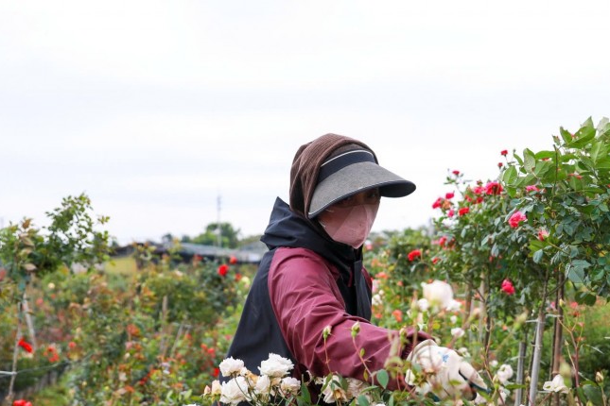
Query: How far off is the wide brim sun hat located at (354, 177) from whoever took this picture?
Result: 2.23 m
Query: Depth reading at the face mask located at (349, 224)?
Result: 2.31 m
